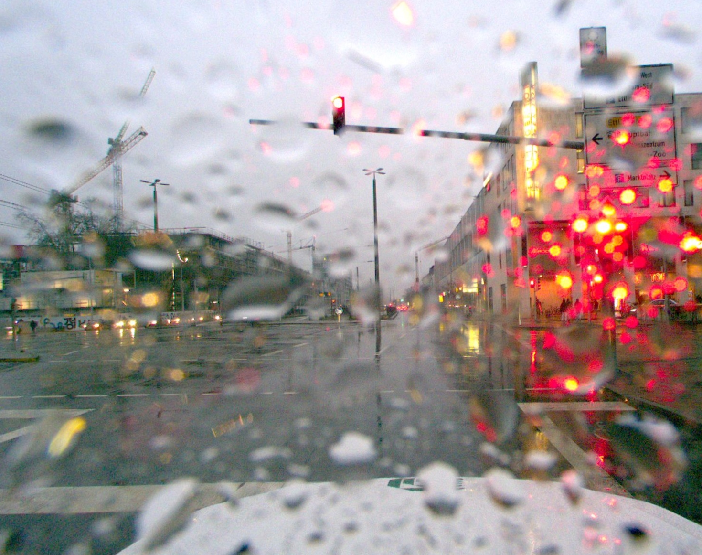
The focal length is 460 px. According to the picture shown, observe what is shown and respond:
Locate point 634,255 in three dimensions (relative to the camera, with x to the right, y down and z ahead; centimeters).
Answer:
(2742, -211, 4103)

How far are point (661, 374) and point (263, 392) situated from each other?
731 cm

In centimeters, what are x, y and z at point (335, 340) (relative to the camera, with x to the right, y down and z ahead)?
(-95, 538, 3991)

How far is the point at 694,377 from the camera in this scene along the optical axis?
738 centimetres

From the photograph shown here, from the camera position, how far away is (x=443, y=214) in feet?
182

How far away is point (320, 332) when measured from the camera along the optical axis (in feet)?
131

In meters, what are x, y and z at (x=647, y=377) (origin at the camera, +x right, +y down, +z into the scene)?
(5.52, 1.82, 7.78)

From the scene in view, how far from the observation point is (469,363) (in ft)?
179

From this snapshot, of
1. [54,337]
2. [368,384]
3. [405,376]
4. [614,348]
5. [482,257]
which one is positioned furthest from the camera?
[54,337]

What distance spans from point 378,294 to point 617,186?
36.5 meters

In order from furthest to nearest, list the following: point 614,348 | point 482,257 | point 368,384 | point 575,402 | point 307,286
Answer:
point 482,257 > point 307,286 > point 614,348 > point 368,384 > point 575,402

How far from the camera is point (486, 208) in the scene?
6025cm

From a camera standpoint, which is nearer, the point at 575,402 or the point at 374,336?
the point at 575,402

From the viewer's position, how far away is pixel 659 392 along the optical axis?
21.2 feet

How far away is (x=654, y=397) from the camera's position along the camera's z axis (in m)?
6.23

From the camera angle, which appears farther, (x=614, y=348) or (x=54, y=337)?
(x=54, y=337)

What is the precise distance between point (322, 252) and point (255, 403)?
109ft

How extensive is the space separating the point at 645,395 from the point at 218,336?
40966 mm

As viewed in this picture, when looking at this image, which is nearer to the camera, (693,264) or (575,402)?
(575,402)

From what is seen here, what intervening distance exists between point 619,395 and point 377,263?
39.7 m

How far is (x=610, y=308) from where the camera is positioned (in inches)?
2078

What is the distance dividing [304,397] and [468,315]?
164 ft

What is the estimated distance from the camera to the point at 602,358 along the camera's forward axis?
10.3 meters
